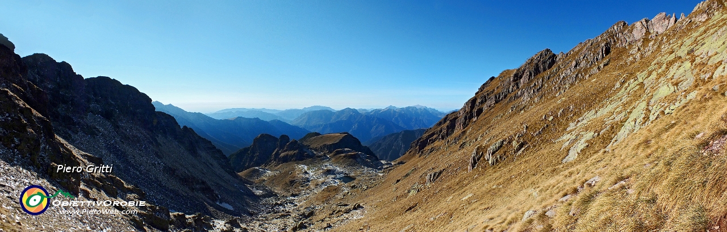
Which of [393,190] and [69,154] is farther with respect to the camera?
[393,190]

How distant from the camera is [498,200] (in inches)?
990

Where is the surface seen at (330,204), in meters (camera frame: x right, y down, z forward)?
(-9.19, 24.86, 73.62)

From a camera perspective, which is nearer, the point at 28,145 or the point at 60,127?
the point at 28,145

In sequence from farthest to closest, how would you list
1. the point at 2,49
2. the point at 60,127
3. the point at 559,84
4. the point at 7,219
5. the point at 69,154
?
1. the point at 559,84
2. the point at 60,127
3. the point at 2,49
4. the point at 69,154
5. the point at 7,219

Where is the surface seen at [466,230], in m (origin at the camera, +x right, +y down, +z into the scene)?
(8.50, 9.43, 21.56)

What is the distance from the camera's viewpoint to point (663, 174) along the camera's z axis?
1023cm

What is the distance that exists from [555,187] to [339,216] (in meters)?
42.4

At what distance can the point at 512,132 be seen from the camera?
4800 centimetres

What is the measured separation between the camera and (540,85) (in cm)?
7231

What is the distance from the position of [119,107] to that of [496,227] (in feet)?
340

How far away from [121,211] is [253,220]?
1361 inches

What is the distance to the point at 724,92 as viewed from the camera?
16344mm

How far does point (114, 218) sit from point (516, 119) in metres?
68.6

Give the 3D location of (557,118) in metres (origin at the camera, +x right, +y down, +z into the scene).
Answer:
(30.15, 0.40, 40.66)

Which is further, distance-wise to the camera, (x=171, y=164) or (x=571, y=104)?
(x=171, y=164)

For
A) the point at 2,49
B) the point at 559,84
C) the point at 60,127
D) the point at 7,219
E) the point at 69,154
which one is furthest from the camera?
the point at 559,84

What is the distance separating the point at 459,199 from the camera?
109ft

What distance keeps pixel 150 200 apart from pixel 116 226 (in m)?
23.7

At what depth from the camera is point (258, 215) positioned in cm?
6844

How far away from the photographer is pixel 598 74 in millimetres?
53031

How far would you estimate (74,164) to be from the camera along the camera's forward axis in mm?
30938

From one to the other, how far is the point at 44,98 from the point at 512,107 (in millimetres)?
103629
